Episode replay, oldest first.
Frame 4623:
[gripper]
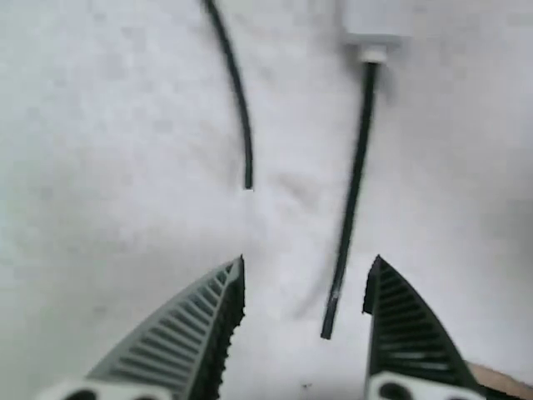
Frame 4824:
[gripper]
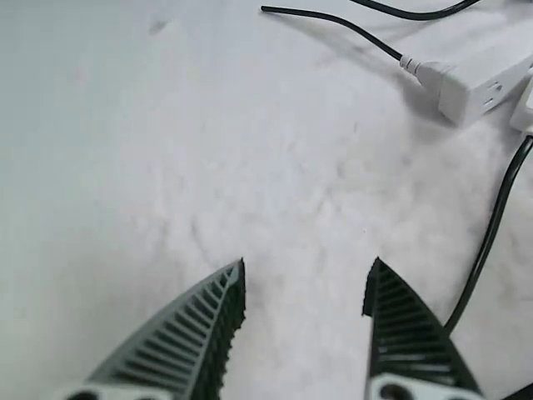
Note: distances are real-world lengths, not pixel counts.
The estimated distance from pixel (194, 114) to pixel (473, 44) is 7.6 inches.
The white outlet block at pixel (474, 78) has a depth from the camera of 7.8 inches.
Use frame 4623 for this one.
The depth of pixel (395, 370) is 3.2 inches.
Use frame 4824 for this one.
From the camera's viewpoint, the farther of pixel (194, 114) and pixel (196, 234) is pixel (194, 114).
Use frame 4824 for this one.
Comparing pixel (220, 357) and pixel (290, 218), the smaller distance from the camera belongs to pixel (220, 357).
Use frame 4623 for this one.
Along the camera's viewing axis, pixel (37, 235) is 8.2 inches out.
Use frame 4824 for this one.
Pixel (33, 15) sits 14.4 inches from the camera.
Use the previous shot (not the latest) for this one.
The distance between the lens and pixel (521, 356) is 7.2 inches.
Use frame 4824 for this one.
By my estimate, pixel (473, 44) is 9.9 inches from the camera.
